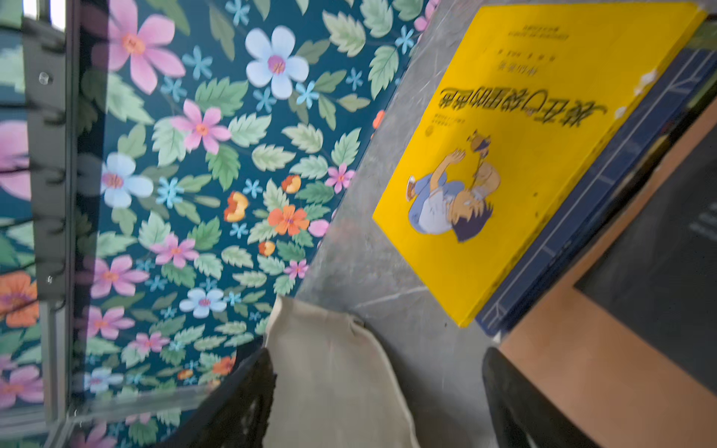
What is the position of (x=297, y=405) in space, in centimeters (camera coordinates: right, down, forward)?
(-6.4, 15.5, 22.3)

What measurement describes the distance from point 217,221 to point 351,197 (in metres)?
0.253

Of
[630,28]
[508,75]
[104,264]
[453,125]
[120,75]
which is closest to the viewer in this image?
[630,28]

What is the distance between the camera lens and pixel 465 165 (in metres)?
0.201

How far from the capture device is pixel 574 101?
0.148 metres

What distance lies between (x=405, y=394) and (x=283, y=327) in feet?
0.515

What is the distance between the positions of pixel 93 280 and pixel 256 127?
1.268 feet

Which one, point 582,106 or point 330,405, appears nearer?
point 582,106

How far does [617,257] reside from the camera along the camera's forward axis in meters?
0.130

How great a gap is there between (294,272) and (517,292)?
0.512 m

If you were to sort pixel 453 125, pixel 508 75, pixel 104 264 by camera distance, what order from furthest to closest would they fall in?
pixel 104 264 > pixel 453 125 > pixel 508 75

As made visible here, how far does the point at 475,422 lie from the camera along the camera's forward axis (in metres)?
0.219

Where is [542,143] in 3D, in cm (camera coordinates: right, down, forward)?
(10.9, -4.4, 15.8)

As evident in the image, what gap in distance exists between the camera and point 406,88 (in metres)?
0.393

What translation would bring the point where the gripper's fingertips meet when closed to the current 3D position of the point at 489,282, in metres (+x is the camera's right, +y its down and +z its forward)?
(0.083, -0.009, 0.080)

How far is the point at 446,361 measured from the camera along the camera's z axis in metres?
0.253

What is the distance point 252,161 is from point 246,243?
0.171 meters

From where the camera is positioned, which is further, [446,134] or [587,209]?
[446,134]

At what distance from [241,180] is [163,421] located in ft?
2.249

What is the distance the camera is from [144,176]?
15.02 inches

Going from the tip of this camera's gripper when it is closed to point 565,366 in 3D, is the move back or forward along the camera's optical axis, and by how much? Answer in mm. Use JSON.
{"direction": "forward", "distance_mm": 45}

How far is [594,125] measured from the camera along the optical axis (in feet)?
0.456

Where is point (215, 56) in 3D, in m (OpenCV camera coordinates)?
(-0.203, -0.199, 0.329)

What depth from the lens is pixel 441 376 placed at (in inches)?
10.02

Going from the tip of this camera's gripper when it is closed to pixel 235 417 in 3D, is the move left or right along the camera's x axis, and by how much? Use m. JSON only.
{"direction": "left", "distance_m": 0.040}

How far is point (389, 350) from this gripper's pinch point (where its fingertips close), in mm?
249

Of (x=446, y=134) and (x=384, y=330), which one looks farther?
(x=384, y=330)
